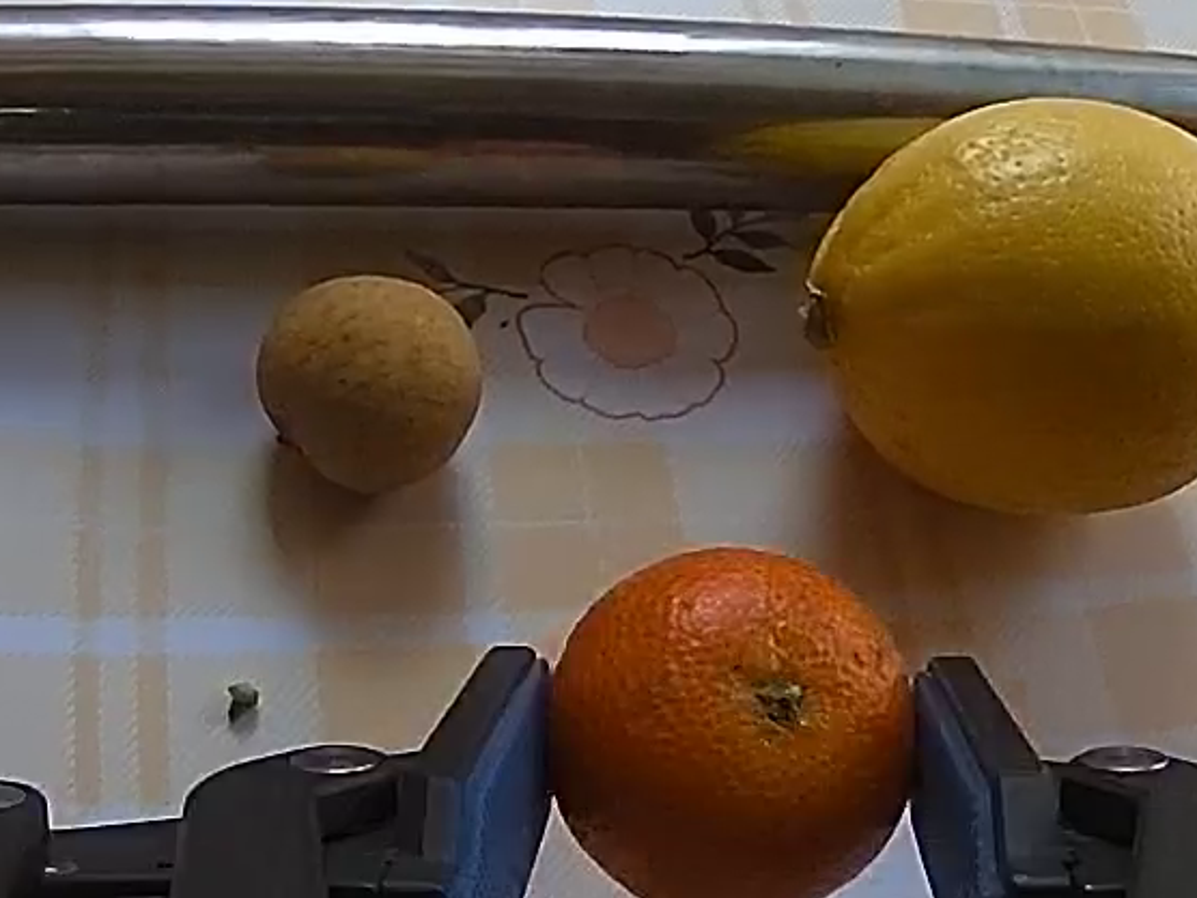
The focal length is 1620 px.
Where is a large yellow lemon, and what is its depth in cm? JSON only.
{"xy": [1045, 304], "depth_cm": 19.5}
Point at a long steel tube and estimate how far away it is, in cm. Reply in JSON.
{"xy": [108, 100], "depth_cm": 20.3}
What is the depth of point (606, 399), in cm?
22.3
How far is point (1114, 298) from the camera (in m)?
0.20
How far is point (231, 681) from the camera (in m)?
0.19
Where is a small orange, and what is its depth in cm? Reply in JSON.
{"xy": [739, 728], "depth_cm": 12.9}
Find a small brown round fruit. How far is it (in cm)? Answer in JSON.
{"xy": [373, 380], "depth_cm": 19.3}
